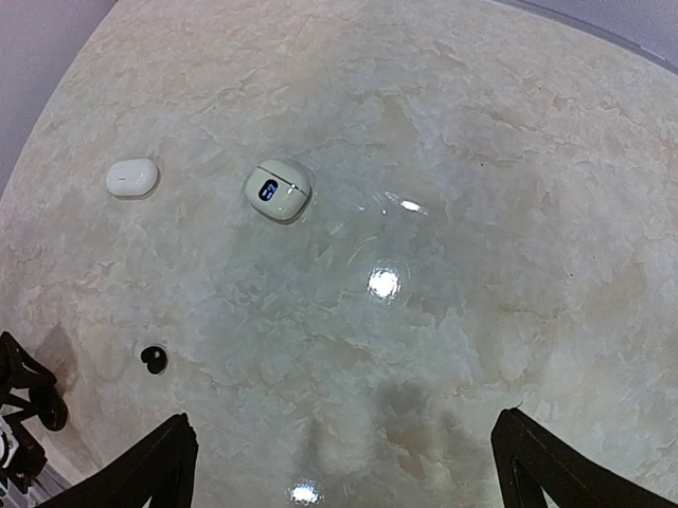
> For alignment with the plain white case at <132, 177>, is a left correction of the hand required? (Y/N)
Y
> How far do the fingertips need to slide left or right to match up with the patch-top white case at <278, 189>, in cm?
5.1 cm left.
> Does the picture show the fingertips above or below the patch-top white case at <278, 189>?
Below.
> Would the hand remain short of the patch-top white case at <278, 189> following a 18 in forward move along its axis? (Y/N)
N
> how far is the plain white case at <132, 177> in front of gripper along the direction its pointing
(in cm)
Approx. 26.3 cm.
